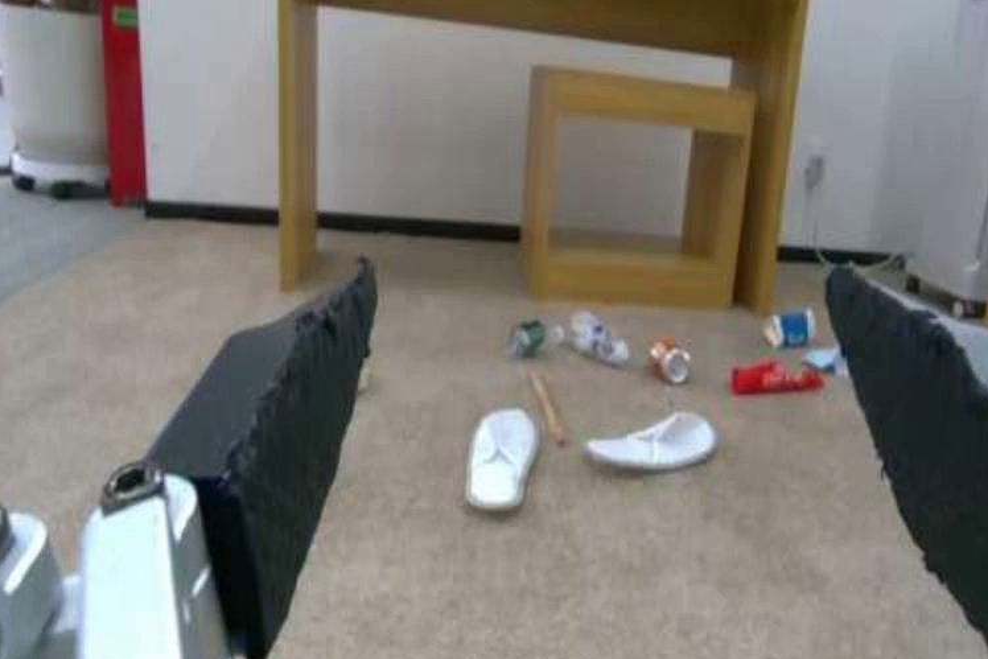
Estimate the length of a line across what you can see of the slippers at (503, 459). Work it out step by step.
Actual span ≈ 9.9 cm
Edges: (469, 453), (532, 465)
Span in the image = √((532 - 469)² + (465 - 453)²) = 64 px
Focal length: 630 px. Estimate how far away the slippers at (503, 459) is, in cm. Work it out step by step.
Distance = focal length · actual span / span in the image = 630 · 9.9 / 64 = 97.5 cm
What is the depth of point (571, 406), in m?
1.20
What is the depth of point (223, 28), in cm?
200.4
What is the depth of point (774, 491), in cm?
102.0
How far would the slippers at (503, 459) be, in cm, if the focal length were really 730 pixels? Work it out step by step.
Distance = focal length · actual span / span in the image = 730 · 9.9 / 64 = 112.9 cm
